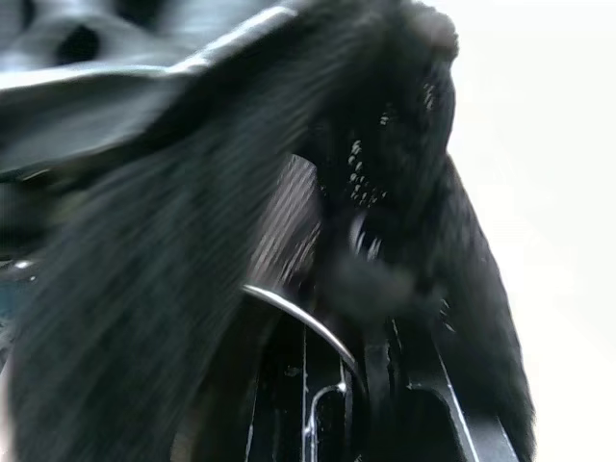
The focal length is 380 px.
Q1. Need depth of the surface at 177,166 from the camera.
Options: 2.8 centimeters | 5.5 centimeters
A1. 5.5 centimeters

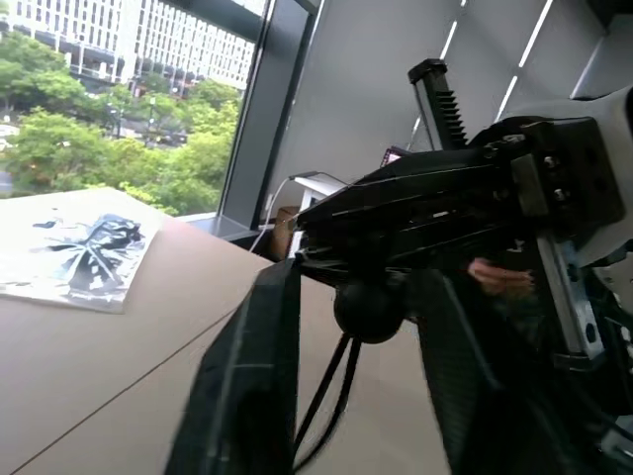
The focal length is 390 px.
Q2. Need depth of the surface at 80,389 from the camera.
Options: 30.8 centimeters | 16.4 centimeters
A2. 30.8 centimeters

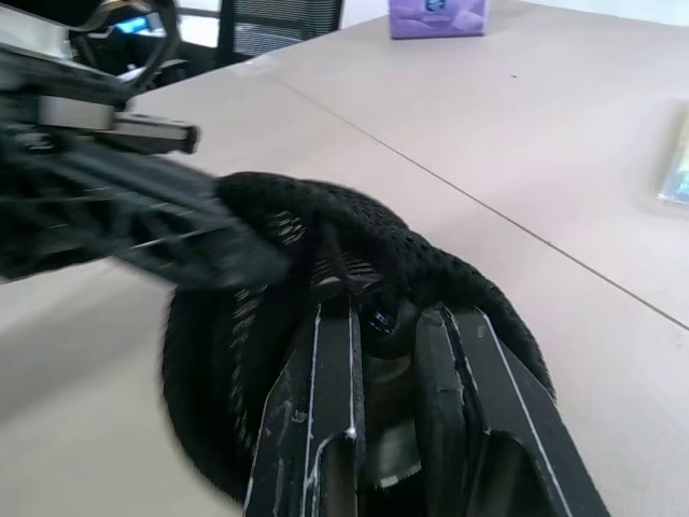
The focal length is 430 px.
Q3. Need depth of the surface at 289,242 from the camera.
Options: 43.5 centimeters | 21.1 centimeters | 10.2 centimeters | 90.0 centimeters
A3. 10.2 centimeters

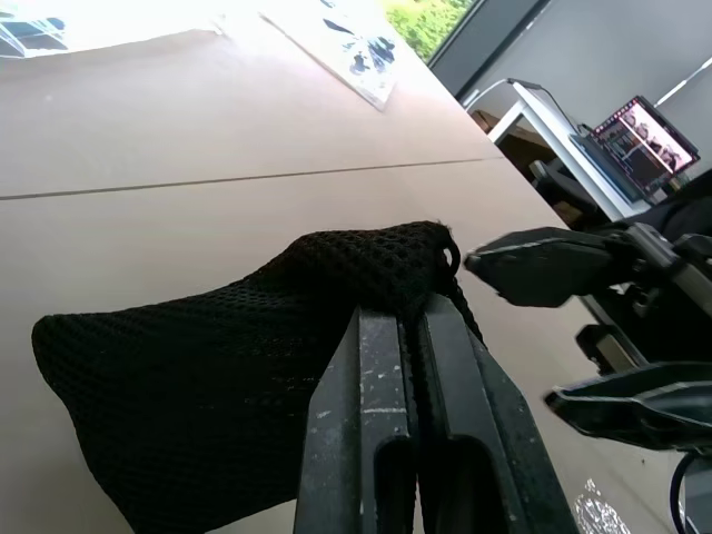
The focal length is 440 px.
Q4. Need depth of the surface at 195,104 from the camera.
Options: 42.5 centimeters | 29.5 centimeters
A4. 29.5 centimeters

